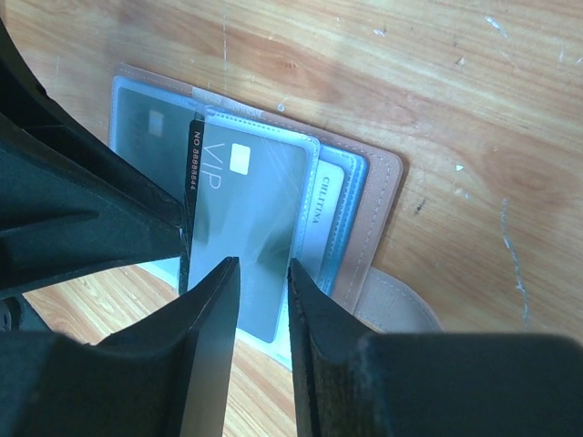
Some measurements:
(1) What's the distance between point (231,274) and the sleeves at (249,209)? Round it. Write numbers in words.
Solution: four centimetres
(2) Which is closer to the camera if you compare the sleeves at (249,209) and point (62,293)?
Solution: the sleeves at (249,209)
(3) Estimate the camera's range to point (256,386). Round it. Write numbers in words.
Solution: nineteen centimetres
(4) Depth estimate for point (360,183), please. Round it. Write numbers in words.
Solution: thirteen centimetres
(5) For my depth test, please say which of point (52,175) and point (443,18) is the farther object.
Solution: point (52,175)
